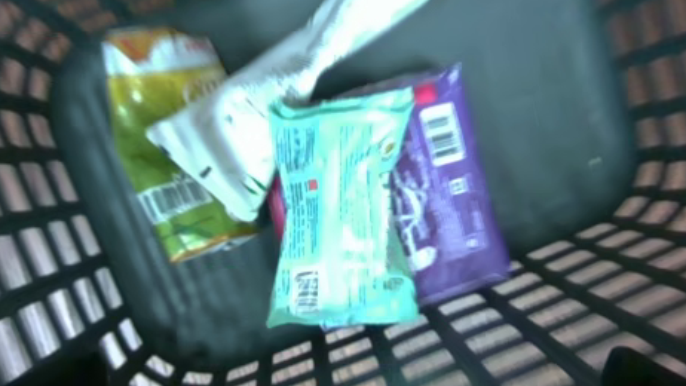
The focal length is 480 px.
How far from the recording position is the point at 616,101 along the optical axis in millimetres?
328

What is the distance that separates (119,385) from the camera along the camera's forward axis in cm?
26.3

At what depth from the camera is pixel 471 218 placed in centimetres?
27.4

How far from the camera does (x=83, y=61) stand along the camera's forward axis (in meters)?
0.296

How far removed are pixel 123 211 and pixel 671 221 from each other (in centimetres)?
33.9

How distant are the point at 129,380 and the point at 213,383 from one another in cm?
5.5

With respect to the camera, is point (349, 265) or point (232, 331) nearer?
point (349, 265)

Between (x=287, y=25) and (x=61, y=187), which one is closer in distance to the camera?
(x=61, y=187)

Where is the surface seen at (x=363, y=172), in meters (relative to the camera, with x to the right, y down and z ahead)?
(0.011, -0.011, 0.263)

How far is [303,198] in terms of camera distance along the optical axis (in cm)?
26.6

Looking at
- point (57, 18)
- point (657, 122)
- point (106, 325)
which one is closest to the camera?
point (57, 18)

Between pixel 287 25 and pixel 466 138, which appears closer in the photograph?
pixel 466 138

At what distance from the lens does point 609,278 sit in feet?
0.853

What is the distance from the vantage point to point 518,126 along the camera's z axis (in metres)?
0.335

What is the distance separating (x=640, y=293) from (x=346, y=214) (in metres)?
0.153

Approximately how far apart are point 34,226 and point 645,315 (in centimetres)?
30.7

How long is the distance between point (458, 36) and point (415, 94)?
8.7cm

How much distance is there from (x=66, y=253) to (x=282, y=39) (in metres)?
0.184

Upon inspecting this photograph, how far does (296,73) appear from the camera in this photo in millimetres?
289

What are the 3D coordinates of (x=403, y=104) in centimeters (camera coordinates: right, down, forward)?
(3.3, -4.8, 26.6)

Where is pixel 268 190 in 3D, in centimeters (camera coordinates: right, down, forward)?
(-4.5, -0.1, 29.0)

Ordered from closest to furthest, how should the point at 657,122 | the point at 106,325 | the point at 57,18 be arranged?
1. the point at 57,18
2. the point at 106,325
3. the point at 657,122

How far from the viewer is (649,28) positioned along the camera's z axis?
0.925 feet
